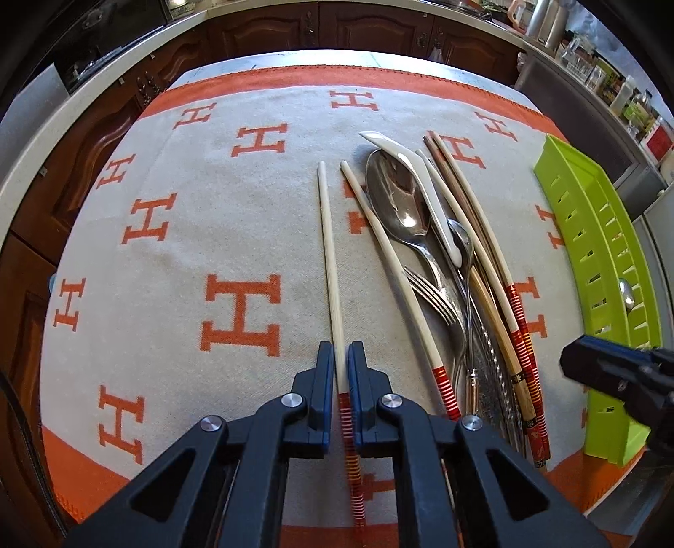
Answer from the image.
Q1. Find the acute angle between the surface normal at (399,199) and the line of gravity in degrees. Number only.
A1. 20

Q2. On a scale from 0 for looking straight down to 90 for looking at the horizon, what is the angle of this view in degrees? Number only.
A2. 24

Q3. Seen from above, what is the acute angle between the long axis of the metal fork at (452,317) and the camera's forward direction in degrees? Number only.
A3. 29

